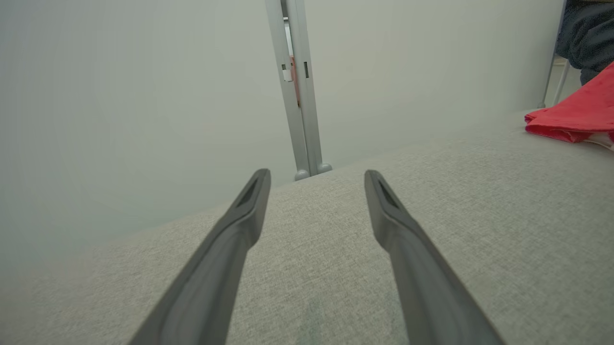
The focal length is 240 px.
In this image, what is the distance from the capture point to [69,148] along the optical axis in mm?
430

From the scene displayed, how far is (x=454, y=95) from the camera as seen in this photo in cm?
72.8

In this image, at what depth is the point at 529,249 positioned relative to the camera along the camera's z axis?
15.0cm

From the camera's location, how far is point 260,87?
1.698 feet

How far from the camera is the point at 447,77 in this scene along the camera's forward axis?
2.272 feet

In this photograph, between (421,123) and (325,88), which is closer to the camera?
(325,88)

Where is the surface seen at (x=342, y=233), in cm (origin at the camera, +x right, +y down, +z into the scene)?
(2.9, 5.5, 19.1)

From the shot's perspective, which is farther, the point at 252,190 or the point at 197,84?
the point at 197,84

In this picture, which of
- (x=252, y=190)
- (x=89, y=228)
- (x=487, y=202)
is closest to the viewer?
(x=252, y=190)

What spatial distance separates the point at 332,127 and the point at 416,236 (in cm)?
55.3

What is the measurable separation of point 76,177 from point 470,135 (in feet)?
2.405

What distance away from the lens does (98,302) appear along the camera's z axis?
163 mm

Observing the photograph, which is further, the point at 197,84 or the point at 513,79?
the point at 513,79

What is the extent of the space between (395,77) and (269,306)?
639mm

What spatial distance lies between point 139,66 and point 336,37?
41.4 centimetres

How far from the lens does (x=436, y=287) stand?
0.198ft

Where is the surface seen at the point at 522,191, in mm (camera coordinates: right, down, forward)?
(196, 24, 207)

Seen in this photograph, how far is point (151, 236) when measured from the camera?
241 millimetres

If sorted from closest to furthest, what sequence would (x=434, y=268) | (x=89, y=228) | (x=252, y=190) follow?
(x=434, y=268), (x=252, y=190), (x=89, y=228)

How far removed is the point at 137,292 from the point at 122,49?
1.452ft

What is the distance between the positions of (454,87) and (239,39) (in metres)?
0.640

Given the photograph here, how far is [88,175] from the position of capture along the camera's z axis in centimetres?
45.7

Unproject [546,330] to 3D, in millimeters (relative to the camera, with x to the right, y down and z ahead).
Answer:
(118, 81, 107)
